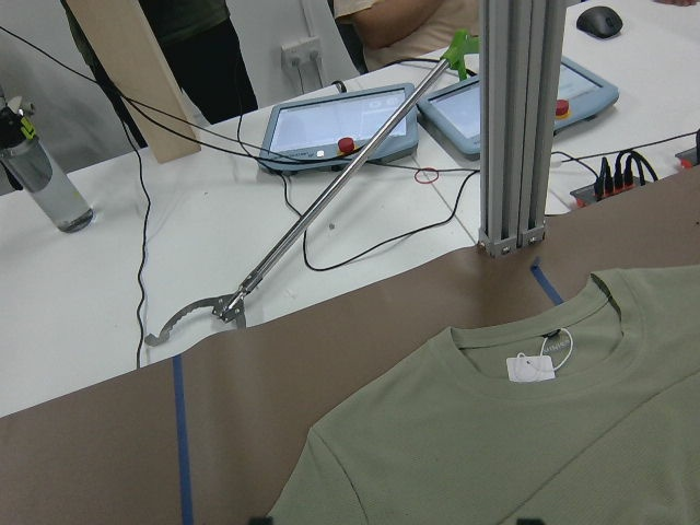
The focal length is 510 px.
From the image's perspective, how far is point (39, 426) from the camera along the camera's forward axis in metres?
0.536

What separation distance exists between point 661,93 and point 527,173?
577 mm

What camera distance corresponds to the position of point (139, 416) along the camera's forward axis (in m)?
0.519

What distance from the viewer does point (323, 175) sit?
3.025ft

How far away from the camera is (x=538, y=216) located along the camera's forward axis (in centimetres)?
54.2

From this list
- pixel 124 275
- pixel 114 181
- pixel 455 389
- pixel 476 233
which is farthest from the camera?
pixel 114 181

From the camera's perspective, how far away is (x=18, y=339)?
2.562 ft

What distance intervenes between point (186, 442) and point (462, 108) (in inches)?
28.67

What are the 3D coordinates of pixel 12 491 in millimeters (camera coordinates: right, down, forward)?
(-330, 225, 489)

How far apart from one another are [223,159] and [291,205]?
0.765ft

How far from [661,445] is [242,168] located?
814 millimetres

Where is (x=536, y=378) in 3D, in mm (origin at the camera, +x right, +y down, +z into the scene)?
(168, 108, 460)

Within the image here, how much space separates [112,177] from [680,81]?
1.111 metres

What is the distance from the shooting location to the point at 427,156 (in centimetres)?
89.9

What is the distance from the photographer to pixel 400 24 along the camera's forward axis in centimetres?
130.1

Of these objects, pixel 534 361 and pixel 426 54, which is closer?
pixel 534 361

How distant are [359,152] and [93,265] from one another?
0.496 m

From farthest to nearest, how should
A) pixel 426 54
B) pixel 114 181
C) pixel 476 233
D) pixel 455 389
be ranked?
pixel 426 54
pixel 114 181
pixel 476 233
pixel 455 389

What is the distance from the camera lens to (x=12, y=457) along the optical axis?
0.515 m

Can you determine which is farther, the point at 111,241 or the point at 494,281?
the point at 111,241

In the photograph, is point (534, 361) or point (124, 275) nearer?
point (534, 361)

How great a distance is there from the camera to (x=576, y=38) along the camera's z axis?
1074 millimetres

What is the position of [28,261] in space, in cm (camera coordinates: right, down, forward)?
(-58.3, 0.2, 91.2)
